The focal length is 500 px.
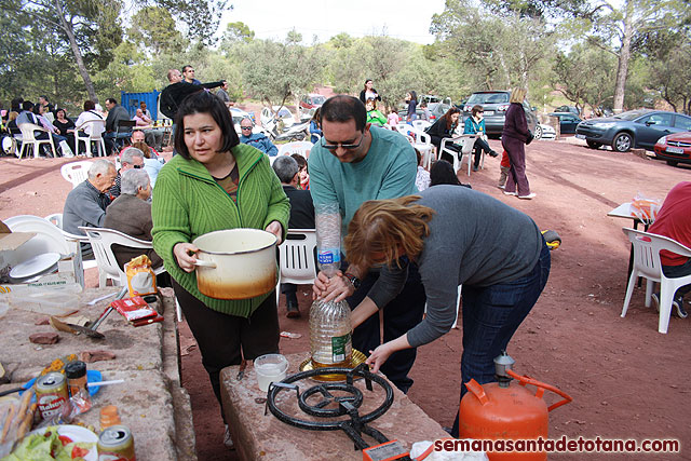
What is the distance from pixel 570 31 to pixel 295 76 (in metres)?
16.1

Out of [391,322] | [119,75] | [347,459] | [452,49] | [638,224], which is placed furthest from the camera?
[452,49]

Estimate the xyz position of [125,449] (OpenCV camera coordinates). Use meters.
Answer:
(-0.60, 0.60, 1.36)

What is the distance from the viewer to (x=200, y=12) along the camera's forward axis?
102ft

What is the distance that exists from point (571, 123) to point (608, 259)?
775 inches

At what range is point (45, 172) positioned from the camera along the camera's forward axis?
1144 centimetres

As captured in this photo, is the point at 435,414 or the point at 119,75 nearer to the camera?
the point at 435,414

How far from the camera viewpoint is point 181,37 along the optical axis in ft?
103

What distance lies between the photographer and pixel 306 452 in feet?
5.65

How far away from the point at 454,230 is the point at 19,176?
1198cm

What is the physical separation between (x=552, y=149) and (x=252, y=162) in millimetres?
15524

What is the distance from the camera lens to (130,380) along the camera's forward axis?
2.00 metres

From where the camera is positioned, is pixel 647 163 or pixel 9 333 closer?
pixel 9 333

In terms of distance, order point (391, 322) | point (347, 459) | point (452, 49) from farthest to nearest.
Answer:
point (452, 49) → point (391, 322) → point (347, 459)

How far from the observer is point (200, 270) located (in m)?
2.06

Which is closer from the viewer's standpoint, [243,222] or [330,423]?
[330,423]

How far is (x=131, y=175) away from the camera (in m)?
4.02

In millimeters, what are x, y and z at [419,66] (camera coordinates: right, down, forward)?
(4860, -10784, 32719)

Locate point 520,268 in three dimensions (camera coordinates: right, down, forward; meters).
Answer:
(0.76, 0.16, 2.16)

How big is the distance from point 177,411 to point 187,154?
1.12m

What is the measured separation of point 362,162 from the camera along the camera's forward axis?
101 inches

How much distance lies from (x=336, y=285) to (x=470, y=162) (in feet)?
32.6

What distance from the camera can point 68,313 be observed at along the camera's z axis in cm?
270
